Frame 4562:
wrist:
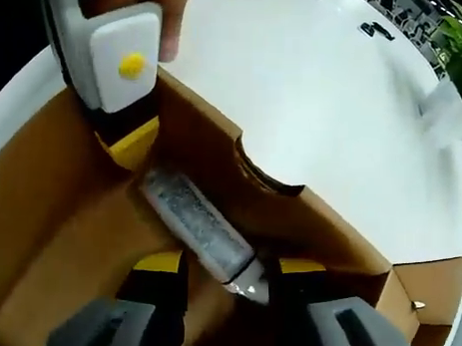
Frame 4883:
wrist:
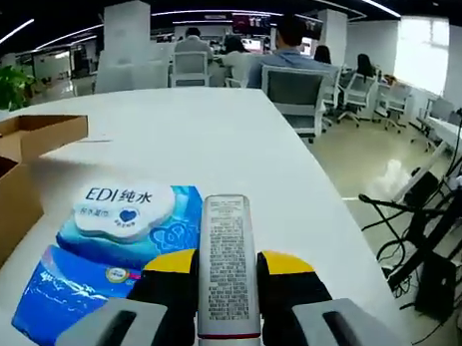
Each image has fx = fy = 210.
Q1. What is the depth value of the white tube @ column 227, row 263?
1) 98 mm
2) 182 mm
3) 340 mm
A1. 1)

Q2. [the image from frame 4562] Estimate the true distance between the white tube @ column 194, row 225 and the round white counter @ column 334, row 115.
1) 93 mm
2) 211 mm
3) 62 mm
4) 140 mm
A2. 2)

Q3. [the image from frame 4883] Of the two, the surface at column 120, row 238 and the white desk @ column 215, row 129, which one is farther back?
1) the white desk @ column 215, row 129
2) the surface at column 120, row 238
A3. 1)

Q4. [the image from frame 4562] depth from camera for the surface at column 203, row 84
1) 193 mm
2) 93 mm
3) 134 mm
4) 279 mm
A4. 1)

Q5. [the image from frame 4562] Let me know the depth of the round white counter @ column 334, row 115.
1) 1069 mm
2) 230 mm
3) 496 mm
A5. 2)

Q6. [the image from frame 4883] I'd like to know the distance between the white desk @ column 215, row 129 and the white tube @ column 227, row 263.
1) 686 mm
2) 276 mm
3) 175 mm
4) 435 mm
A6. 4)

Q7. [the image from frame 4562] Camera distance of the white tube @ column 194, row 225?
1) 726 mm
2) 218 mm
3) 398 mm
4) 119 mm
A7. 4)

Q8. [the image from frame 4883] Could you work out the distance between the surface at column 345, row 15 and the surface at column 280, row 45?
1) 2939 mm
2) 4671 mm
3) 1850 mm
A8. 2)

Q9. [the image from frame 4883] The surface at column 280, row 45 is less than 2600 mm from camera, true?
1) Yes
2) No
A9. 1)

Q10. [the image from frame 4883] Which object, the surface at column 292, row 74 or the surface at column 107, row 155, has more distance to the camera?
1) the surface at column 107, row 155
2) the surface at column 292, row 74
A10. 2)

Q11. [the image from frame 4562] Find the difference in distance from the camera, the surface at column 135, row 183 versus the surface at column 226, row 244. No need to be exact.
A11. 23 mm

